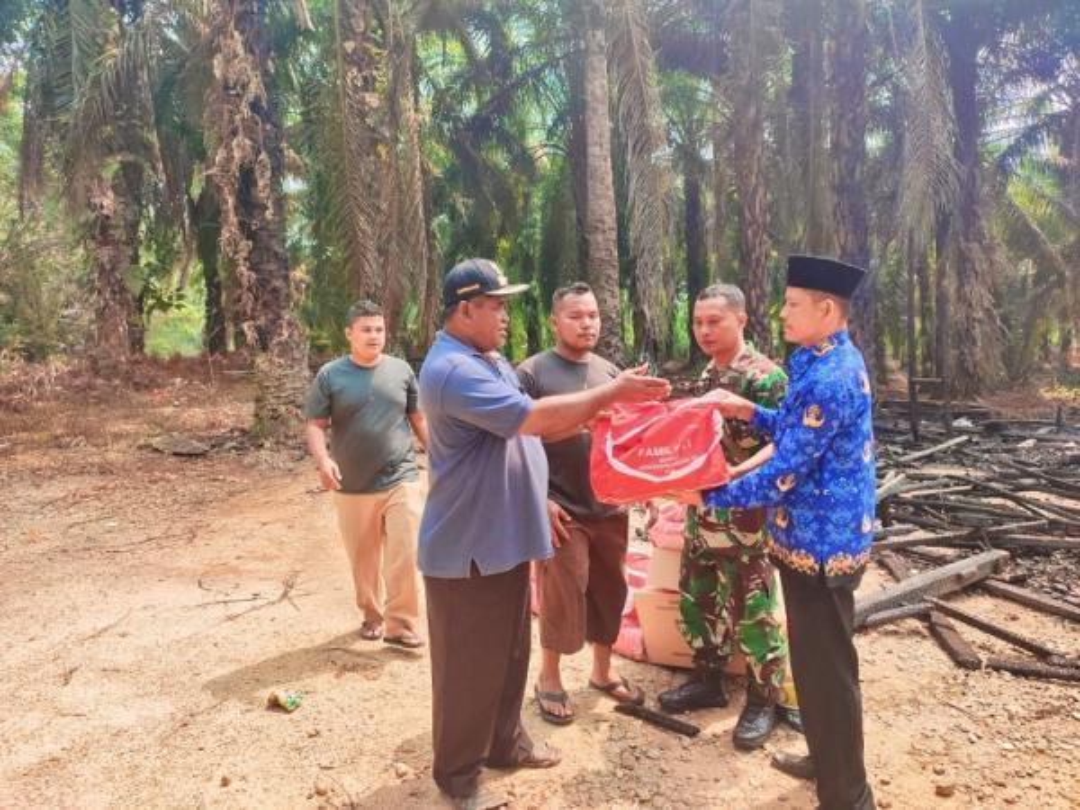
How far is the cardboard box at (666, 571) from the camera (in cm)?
399.6
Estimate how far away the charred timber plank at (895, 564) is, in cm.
557.0
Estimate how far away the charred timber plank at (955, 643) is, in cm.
423.8
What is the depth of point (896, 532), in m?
6.449
